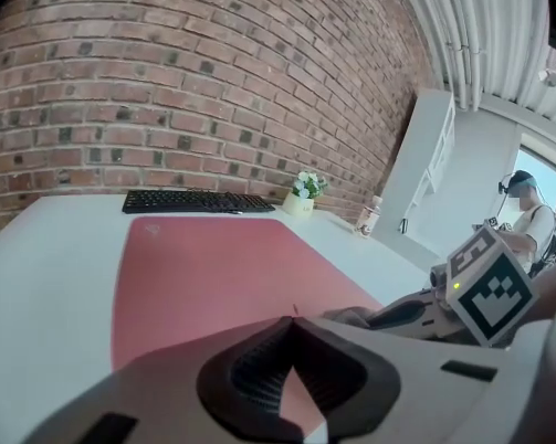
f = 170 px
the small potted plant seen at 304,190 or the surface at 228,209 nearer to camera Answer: surface at 228,209
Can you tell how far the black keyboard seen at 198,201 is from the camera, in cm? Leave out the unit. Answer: 44.7
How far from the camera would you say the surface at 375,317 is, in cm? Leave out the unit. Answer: 16.7
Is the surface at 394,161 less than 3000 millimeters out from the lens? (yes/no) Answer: Yes
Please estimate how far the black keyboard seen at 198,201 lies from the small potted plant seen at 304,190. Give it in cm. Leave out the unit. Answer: 34.5
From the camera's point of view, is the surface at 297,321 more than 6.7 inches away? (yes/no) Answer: No
